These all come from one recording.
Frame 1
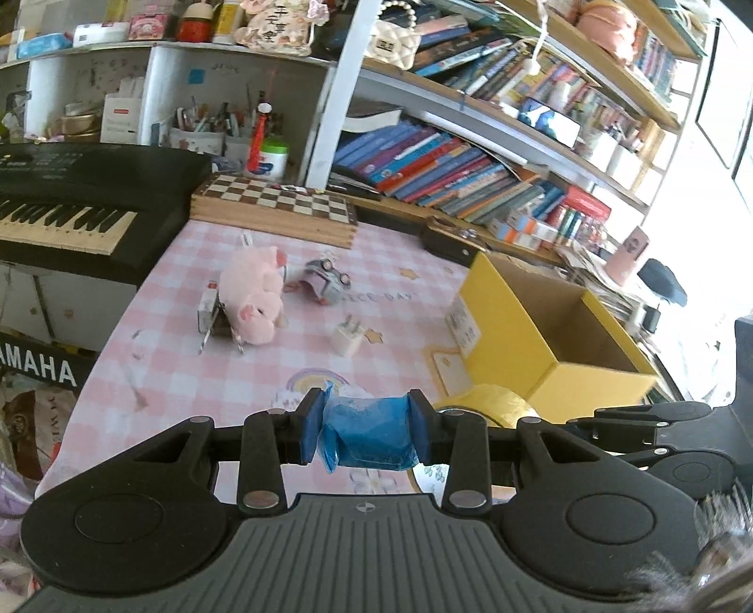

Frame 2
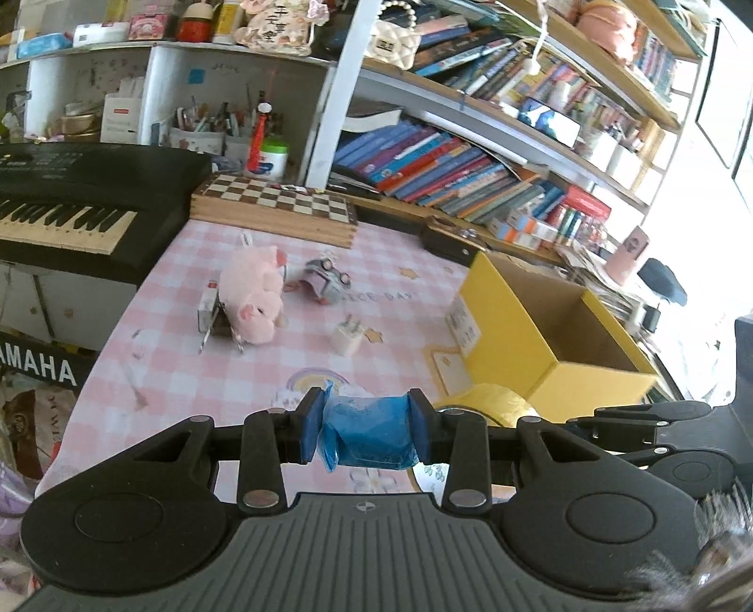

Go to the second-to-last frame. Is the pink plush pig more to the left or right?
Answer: Left
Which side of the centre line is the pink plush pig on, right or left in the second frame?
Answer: Left
